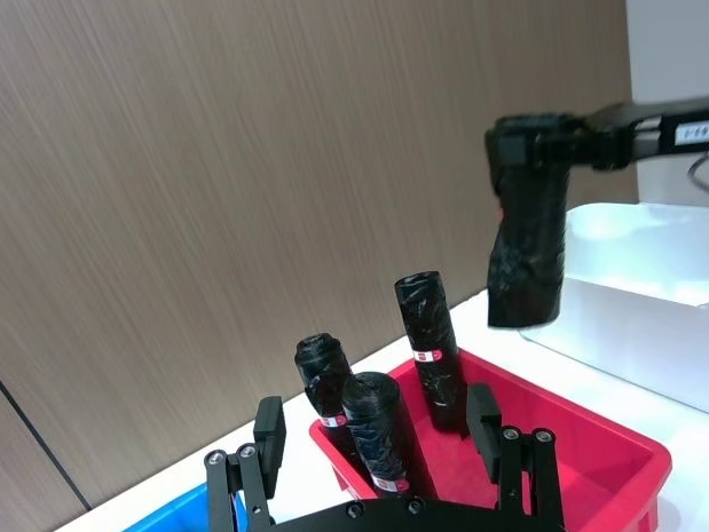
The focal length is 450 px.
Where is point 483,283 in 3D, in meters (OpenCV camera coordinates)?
(0.208, 0.027, 0.725)

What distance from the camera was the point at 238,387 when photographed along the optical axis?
573 mm

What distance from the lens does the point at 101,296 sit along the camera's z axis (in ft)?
1.587

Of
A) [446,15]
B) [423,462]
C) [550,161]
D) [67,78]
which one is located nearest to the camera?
[550,161]

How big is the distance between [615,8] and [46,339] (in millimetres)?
943

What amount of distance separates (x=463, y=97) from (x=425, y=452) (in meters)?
0.472

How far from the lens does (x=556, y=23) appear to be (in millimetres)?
682

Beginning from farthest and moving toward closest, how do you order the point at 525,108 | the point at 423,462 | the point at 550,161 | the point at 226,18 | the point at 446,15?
1. the point at 525,108
2. the point at 446,15
3. the point at 226,18
4. the point at 423,462
5. the point at 550,161

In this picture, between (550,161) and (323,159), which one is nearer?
(550,161)

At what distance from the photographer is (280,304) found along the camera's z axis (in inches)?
22.70

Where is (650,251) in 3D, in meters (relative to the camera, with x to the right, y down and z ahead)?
(0.378, -0.019, 0.569)

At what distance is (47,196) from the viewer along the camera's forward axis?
444 mm

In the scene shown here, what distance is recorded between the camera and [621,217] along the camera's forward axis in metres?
0.585

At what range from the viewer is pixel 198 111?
1.606ft

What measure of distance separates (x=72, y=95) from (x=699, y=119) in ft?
1.686

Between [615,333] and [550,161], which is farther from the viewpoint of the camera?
[615,333]

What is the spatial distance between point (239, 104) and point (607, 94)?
2.073 feet

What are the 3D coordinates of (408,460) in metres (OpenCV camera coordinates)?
(0.037, 0.132, 0.308)

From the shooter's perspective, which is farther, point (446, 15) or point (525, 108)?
point (525, 108)

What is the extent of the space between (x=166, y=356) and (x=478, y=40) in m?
0.588

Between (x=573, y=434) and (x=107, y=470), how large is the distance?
498mm

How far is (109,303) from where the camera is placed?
48.8 centimetres

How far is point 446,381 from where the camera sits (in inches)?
17.36
